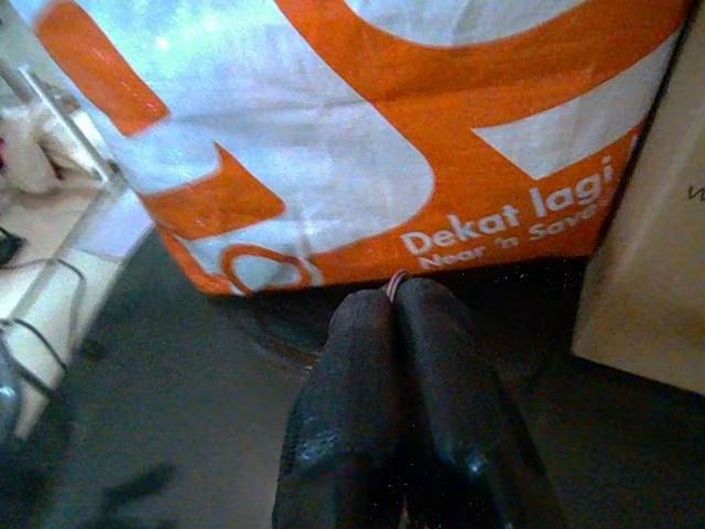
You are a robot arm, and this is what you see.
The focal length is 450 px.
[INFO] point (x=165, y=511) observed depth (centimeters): 23.7
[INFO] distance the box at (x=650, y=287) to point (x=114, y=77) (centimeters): 23.7
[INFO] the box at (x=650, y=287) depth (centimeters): 18.1
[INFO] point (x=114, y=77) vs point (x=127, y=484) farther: point (x=127, y=484)
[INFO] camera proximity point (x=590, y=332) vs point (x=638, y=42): point (x=638, y=42)
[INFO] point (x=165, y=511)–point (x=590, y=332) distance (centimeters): 24.1
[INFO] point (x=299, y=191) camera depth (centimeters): 20.5
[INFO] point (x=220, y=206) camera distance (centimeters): 22.5
